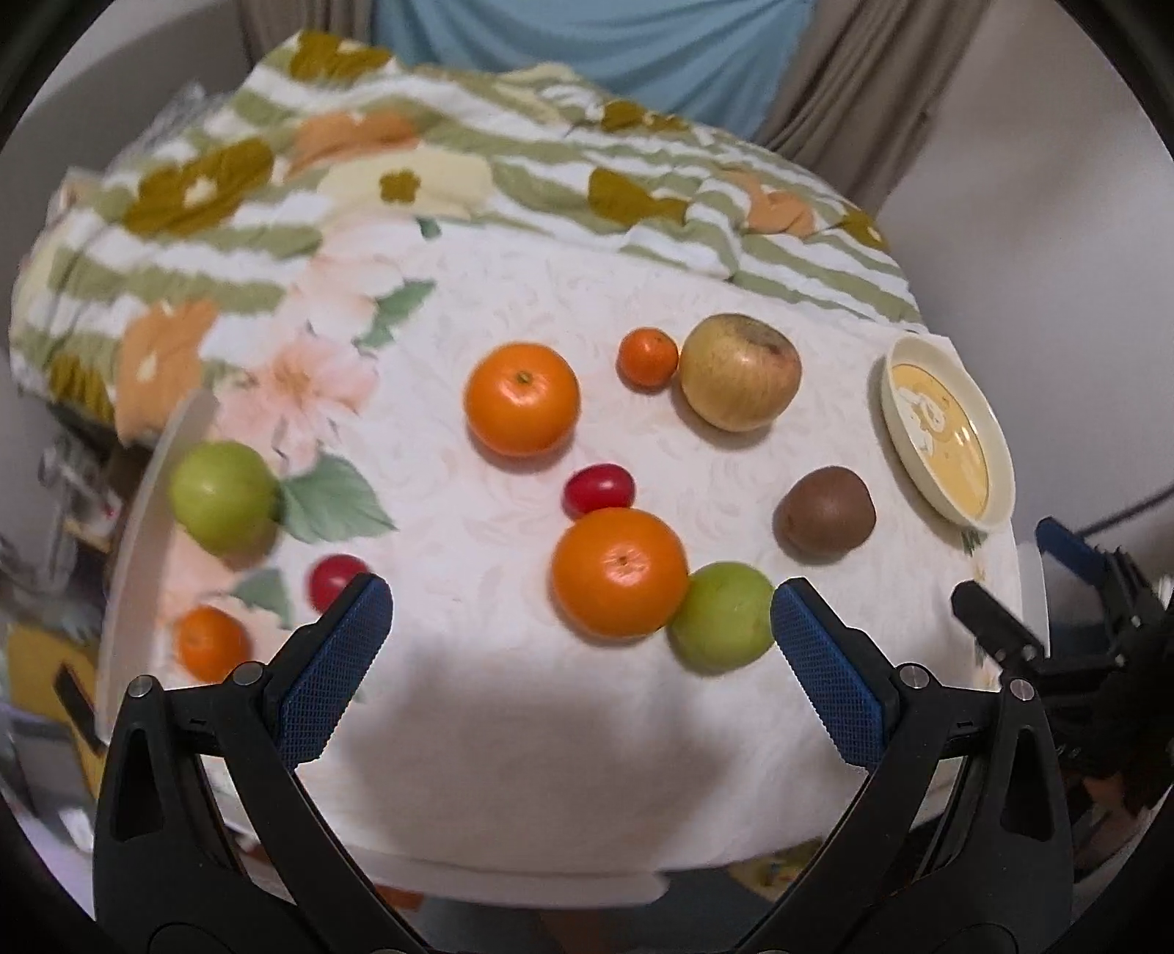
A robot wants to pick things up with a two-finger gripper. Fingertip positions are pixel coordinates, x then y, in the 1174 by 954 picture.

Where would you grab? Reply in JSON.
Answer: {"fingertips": [[561, 511], [666, 648]]}

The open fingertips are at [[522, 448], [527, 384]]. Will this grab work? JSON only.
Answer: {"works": false, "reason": "too_narrow"}

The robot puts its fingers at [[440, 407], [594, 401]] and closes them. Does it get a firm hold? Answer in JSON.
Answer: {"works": true}

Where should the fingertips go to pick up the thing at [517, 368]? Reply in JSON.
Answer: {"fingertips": [[445, 403], [594, 426]]}

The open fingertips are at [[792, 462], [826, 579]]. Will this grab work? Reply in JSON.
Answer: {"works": true}

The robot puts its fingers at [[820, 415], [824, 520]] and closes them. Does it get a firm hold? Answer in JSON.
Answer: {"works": false, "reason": "finger_hits_object"}

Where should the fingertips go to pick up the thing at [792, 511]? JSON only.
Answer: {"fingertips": [[789, 467], [843, 575]]}

